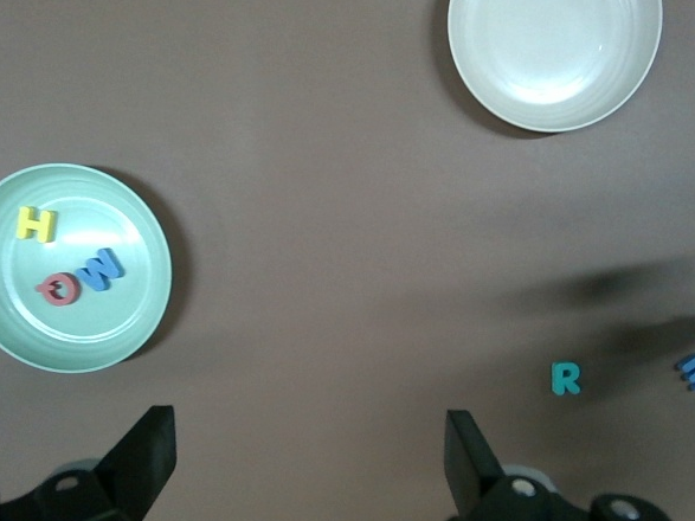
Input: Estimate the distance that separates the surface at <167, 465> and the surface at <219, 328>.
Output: The surface at <167, 465> and the surface at <219, 328> sit about 324 mm from each other.
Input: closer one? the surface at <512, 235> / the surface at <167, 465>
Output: Of the surface at <512, 235> and the surface at <167, 465>, the shallower in depth is the surface at <167, 465>.
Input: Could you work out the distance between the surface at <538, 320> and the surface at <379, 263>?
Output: The 3D distance between the surface at <538, 320> and the surface at <379, 263> comes to 175 mm.
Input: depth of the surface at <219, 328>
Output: The camera sees the surface at <219, 328> at a depth of 461 mm.
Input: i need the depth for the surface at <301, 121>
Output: Looking through the camera, the surface at <301, 121> is about 444 mm away.
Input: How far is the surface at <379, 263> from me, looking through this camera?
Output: The surface at <379, 263> has a depth from the camera of 461 mm.
